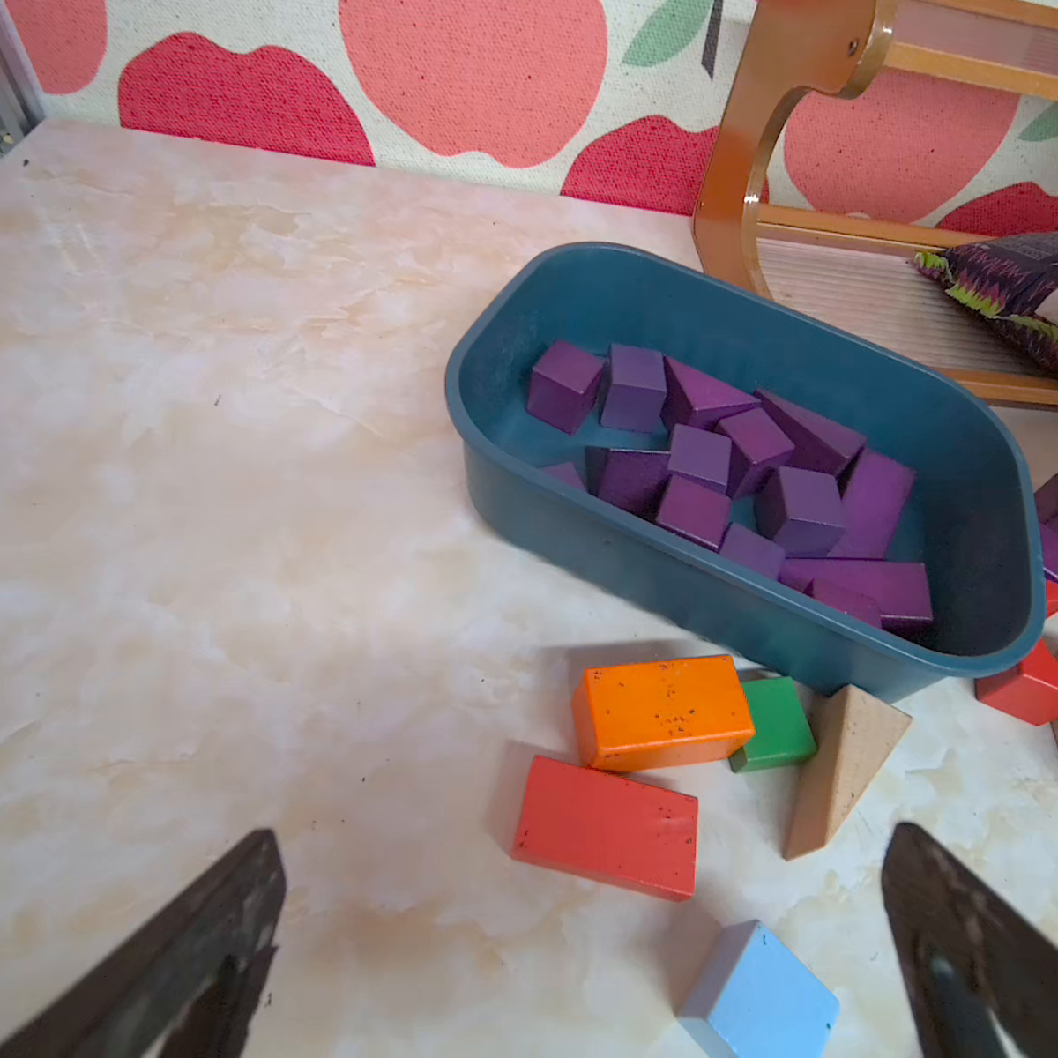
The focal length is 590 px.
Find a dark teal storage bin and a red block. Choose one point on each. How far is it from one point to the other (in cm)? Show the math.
Dark teal storage bin: pixel (595, 295), depth: about 31.4 cm
Red block: pixel (607, 828), depth: about 19.7 cm
Gap across the image: about 20.6 cm
Depth gap = 31.4 - 19.7 = 11.7 cm
Distance = sqrt(gap across the image^2 + depth gap^2) = sqrt(20.6^2 + 11.7^2) = 23.7 cm
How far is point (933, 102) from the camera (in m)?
0.47
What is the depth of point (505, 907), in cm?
19.2
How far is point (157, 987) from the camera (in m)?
0.07
